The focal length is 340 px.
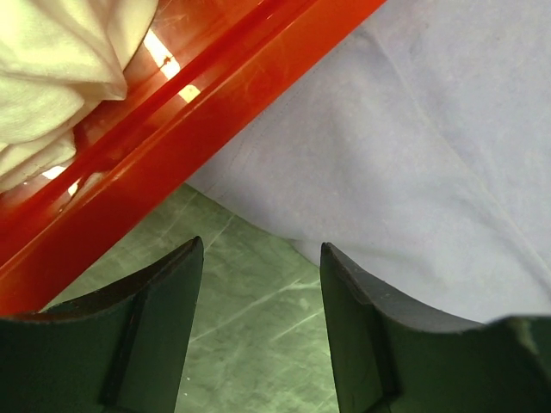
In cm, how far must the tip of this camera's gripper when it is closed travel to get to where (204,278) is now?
4.8

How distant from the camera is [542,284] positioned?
11.96 inches

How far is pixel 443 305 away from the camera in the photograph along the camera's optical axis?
260 mm

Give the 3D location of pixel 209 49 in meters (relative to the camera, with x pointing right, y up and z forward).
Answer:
(-0.028, 0.070, 0.147)

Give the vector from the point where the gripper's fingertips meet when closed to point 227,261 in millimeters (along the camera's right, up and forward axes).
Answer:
(-19, -11, 33)

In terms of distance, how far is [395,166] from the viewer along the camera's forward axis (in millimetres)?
207

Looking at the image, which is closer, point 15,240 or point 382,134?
point 15,240

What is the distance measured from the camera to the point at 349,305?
0.304ft

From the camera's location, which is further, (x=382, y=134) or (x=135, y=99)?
(x=382, y=134)

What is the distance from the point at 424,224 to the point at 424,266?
1.28 inches

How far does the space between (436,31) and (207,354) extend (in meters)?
0.228

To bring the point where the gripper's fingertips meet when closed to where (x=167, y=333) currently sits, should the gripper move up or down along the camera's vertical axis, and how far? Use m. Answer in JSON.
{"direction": "down", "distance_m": 0.021}

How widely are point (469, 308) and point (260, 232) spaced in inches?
7.90

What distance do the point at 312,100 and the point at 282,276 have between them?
0.100m

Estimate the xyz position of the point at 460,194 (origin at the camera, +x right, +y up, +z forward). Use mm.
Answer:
(130, 10, 234)

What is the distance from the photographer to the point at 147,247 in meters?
0.165

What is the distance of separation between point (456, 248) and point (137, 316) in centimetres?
23.7

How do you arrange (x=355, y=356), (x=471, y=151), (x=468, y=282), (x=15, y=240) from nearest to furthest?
(x=355, y=356) < (x=15, y=240) < (x=471, y=151) < (x=468, y=282)

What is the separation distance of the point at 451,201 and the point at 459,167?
0.024 metres

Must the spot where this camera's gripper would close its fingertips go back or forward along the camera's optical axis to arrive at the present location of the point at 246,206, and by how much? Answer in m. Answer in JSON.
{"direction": "forward", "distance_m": 0.029}

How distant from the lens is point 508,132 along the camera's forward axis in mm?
235

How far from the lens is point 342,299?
10.2cm

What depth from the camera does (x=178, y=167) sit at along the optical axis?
0.085 metres

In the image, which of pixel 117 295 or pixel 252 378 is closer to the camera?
pixel 117 295

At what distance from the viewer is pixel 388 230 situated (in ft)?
0.716

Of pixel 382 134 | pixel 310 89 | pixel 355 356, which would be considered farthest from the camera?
pixel 382 134

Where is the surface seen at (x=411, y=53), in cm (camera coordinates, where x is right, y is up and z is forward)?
(7.8, 8.8, 19.0)
